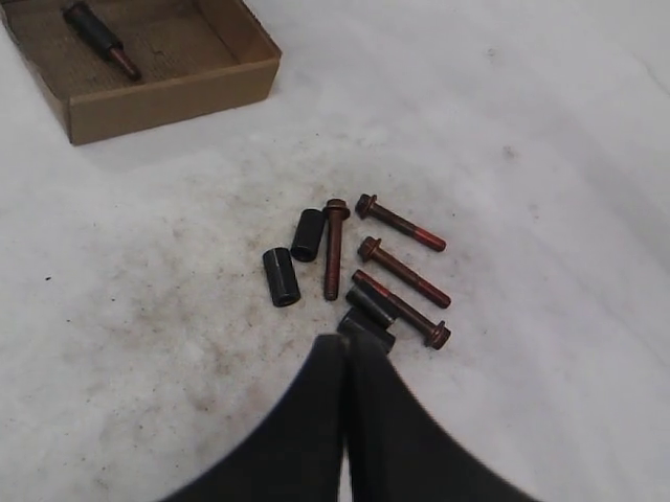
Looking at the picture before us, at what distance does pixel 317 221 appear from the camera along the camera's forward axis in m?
0.347

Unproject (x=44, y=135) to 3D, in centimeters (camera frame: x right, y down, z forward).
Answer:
(-18.5, -5.9, 33.2)

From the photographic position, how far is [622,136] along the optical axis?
557 mm

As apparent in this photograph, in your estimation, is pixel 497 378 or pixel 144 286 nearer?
pixel 144 286

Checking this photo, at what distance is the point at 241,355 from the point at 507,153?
0.315 m

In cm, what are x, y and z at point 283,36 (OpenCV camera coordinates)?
(-4.8, -17.4, 46.8)

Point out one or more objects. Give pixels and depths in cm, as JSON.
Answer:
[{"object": "loose bolts", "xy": [335, 246], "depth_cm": 34.6}]

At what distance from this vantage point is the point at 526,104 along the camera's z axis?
0.534m

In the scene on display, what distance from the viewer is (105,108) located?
1.054ft

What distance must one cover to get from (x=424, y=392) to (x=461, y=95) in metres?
0.305

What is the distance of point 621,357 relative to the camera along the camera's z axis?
386mm

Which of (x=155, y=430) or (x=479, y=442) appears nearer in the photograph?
(x=155, y=430)

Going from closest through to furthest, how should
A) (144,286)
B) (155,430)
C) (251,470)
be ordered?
(251,470), (155,430), (144,286)

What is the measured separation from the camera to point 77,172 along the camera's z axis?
326 mm

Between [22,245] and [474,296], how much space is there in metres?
0.289

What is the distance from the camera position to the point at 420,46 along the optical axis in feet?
1.742

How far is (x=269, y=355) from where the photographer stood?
30.1cm

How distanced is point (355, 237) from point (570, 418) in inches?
7.28
